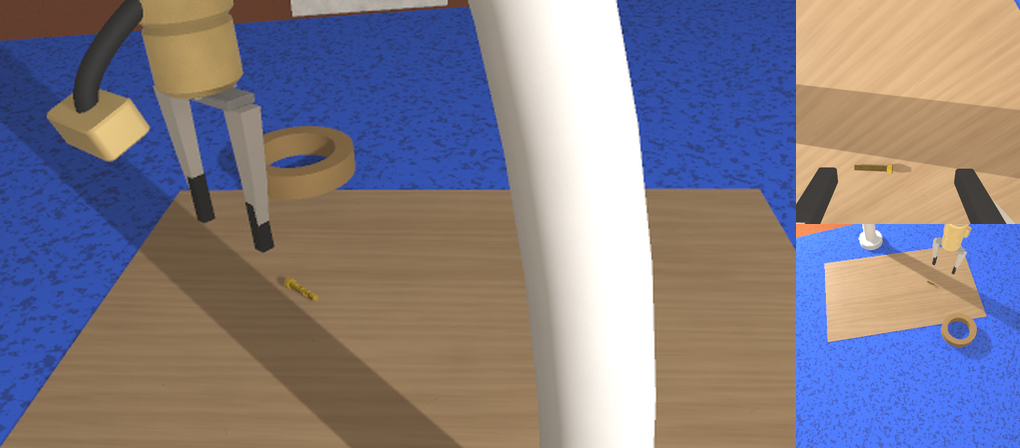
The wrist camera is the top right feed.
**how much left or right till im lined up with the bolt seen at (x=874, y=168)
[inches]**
left by 0.7 inches

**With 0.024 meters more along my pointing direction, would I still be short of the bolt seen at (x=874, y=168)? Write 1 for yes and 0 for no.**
1

